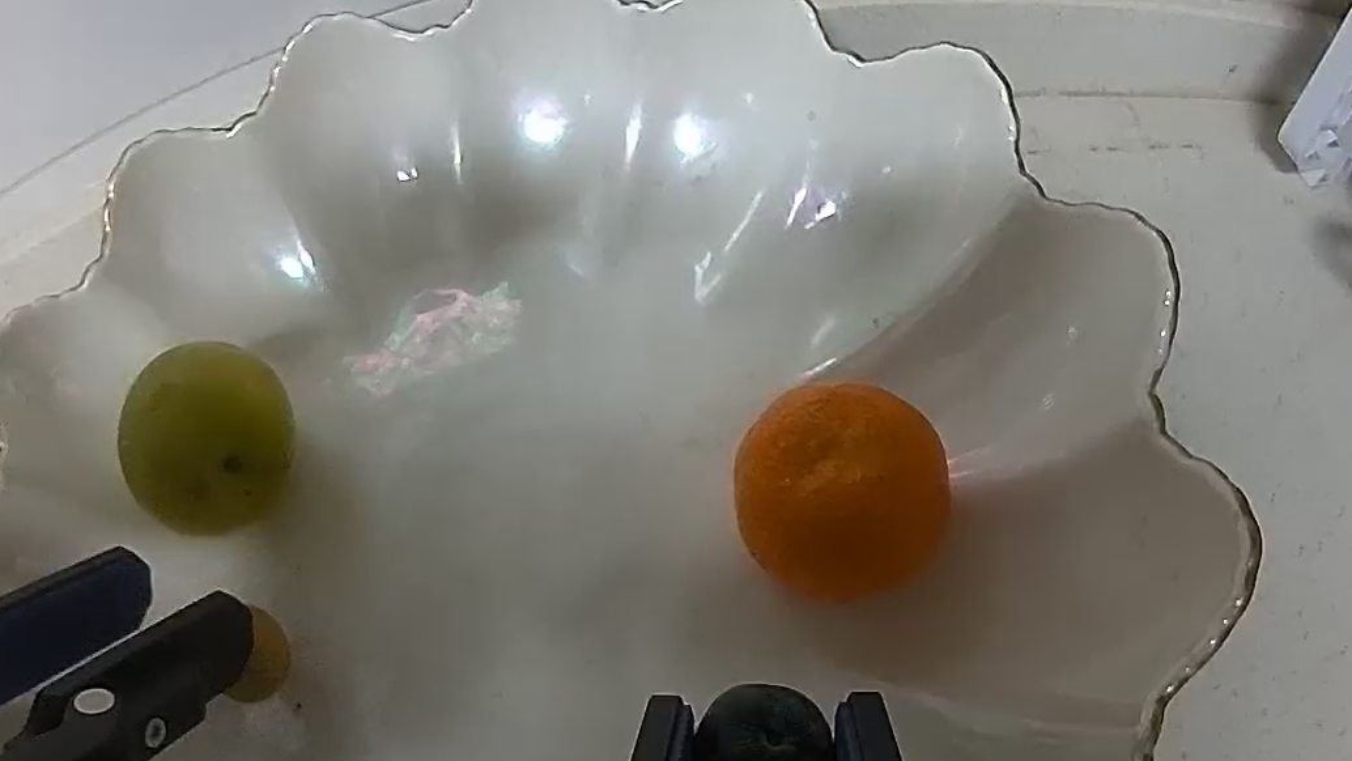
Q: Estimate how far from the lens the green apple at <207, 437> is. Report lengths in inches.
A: 6.0 in.
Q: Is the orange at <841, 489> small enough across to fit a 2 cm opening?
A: No.
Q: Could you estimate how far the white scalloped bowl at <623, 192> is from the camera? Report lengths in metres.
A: The camera is 0.207 m from the white scalloped bowl at <623, 192>.
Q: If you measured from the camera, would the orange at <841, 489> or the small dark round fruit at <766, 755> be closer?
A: That's the small dark round fruit.
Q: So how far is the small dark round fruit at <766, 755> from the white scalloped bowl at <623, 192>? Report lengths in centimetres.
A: Around 15.7 cm.
